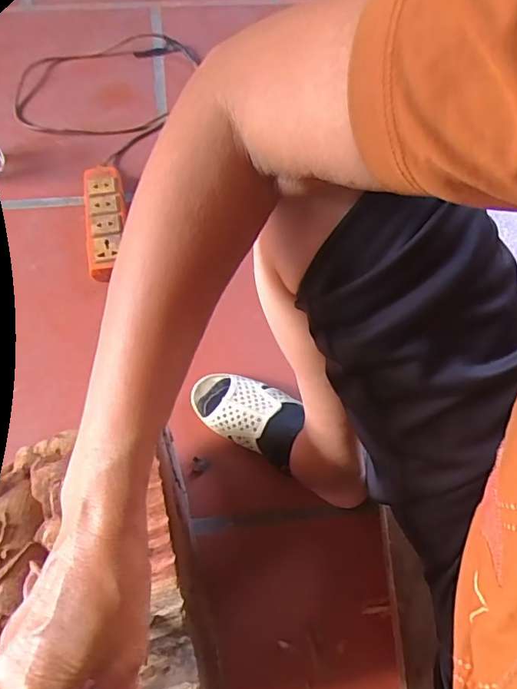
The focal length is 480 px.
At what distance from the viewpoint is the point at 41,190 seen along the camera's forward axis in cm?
80.6

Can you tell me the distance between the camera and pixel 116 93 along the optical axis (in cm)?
91.2

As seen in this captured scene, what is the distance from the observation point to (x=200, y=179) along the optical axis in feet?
0.728

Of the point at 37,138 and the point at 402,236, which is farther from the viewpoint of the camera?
the point at 37,138

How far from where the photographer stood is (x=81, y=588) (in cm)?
22.9

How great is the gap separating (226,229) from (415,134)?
0.325ft

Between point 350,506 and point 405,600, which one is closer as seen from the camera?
point 405,600

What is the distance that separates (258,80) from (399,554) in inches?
18.25

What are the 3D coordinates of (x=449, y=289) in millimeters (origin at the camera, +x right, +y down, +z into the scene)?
(111, -32, 280)

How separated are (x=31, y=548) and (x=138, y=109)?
0.766m

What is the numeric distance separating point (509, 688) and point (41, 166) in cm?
90.4

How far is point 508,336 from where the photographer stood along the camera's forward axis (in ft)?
1.018

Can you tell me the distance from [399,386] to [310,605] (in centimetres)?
35.8

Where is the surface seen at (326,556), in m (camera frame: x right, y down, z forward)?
(0.080, 0.248, 0.565)

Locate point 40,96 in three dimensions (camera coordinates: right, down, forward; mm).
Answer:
(-402, -457, 891)

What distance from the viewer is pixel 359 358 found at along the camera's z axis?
0.968 ft

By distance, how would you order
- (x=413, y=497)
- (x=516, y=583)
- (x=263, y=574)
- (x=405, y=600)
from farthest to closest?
(x=263, y=574)
(x=405, y=600)
(x=413, y=497)
(x=516, y=583)

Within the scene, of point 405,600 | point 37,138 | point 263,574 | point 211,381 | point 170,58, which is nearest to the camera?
point 405,600

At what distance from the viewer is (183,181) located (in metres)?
0.221

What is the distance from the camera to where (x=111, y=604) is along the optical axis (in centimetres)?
23.2

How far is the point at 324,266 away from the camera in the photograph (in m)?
0.280

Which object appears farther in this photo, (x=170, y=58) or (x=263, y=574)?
(x=170, y=58)

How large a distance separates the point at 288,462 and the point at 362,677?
9.43 inches
